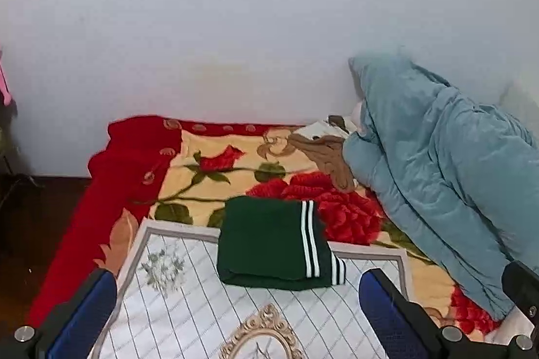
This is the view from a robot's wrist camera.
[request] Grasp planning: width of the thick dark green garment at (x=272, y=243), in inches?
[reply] Roughly 11.7in.
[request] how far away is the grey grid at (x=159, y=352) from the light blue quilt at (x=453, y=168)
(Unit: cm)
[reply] roughly 91.4cm
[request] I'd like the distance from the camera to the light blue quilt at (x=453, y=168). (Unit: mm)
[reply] Roughly 682mm.
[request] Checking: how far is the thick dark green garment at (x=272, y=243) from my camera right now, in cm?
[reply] Maybe 76.0cm.
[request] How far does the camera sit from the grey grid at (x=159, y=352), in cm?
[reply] Somewhere near 56.3cm.
